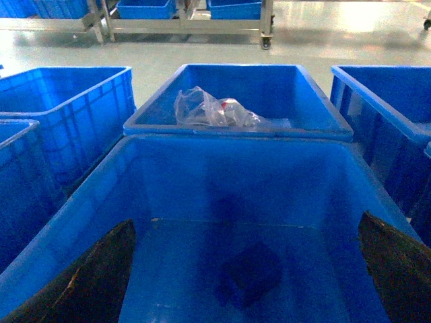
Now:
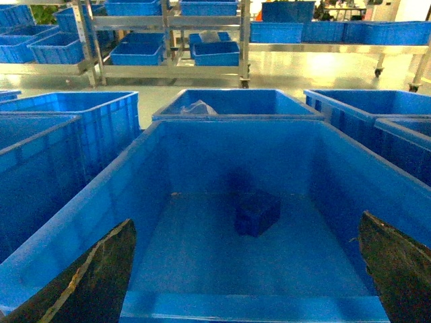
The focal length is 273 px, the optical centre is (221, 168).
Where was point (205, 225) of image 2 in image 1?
[185, 275]
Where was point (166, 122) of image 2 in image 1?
[137, 139]
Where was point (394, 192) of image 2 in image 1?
out of view
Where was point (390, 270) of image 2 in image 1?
on the gripper
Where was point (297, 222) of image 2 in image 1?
[301, 281]
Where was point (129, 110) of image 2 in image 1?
[119, 93]
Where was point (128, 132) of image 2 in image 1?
[118, 120]
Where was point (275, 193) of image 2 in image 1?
[279, 226]
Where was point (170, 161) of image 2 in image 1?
[147, 184]
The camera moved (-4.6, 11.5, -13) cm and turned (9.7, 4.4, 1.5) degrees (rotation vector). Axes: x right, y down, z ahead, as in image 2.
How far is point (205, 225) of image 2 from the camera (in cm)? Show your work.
In image 1: (185, 275)
Lens distortion: small
Corrected for the turn = (185, 275) rotated by (-9.7, -4.4, -1.5) degrees = (163, 336)
Shift in y = 336 − 225 = 111 px
Pixels from centre = 336 − 168 = 168 px
Depth = (focal length × move down − pixels from centre × move ahead) ÷ shift = (273 × 11.5 − 168 × (-13)) ÷ 111 = (3139.5 − (-2184)) ÷ 111 = 5323.5 ÷ 111 = 48.0 cm
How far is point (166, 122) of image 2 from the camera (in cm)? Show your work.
In image 1: (137, 139)
Lens distortion: small
Corrected for the turn = (137, 139) rotated by (-9.7, -4.4, -1.5) degrees = (114, 188)
Shift in y = 188 − 122 = 66 px
Pixels from centre = 188 − 168 = 20 px
Depth = (focal length × move down − pixels from centre × move ahead) ÷ shift = (273 × 11.5 − 20 × (-13)) ÷ 66 = (3139.5 − (-260)) ÷ 66 = 3399.5 ÷ 66 = 51.5 cm
